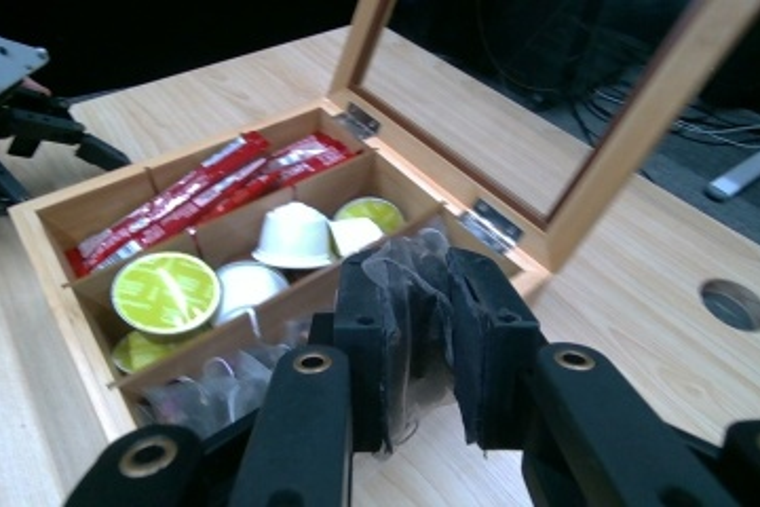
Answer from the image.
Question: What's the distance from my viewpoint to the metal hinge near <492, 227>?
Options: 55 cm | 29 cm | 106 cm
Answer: 29 cm

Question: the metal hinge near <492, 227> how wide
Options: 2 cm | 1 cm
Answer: 2 cm

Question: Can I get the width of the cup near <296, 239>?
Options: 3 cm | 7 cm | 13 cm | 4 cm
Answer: 4 cm

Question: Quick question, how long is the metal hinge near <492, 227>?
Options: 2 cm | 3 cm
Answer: 3 cm

